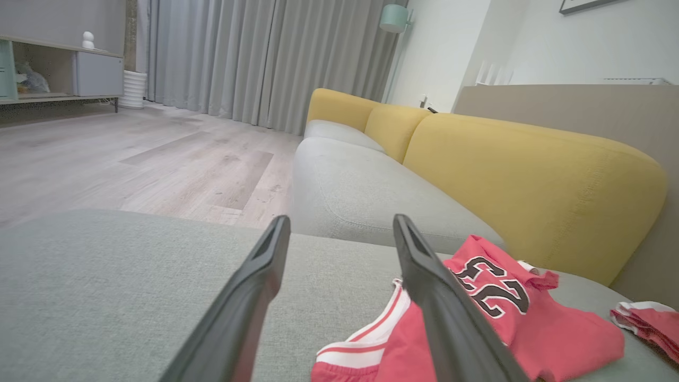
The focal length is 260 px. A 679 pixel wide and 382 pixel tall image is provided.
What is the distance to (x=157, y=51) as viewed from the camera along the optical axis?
294.4cm

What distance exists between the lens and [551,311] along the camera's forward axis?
0.322 metres

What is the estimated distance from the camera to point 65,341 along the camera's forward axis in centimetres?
17.4

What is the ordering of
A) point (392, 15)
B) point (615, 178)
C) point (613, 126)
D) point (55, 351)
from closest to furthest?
point (55, 351), point (615, 178), point (613, 126), point (392, 15)

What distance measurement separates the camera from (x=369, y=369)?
0.627ft

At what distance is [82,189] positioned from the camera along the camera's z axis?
39.64 inches

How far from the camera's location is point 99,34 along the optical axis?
2207mm

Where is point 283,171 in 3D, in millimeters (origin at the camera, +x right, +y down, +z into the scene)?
(-414, -231, 1887)

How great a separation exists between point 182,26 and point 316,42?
1.549 metres

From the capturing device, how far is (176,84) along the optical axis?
10.196 ft

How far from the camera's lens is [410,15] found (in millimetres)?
2970

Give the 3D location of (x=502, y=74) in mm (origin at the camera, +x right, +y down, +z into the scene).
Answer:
(1073, -855, 1684)

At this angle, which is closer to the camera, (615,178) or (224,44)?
(615,178)

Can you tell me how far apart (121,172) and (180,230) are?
1257 millimetres

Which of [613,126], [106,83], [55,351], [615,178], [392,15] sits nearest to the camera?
[55,351]

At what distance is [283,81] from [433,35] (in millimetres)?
1845

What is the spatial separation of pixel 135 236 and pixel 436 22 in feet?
9.247

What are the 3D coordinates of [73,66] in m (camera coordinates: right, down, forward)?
(-1.853, -0.949, 1.687)

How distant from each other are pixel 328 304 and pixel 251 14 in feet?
12.101

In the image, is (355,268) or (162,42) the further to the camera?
(162,42)

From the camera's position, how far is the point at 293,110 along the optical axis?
3423 mm

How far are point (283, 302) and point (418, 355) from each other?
0.133m
